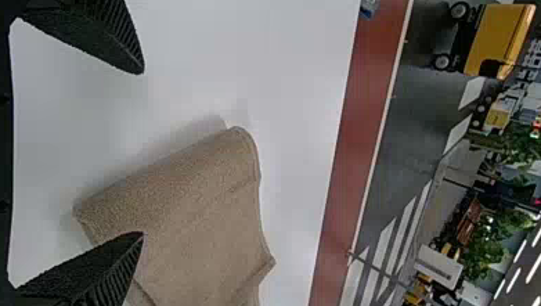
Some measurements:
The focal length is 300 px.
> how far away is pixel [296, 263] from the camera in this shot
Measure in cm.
Somewhere near 59.9 centimeters.
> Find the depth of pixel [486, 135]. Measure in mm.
7373 millimeters.
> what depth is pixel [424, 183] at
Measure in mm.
It's about 5541 millimeters away.
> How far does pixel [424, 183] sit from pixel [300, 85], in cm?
Approximately 586.6 centimeters.
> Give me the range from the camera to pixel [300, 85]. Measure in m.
Around 0.416 meters.
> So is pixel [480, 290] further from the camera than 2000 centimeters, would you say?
No.
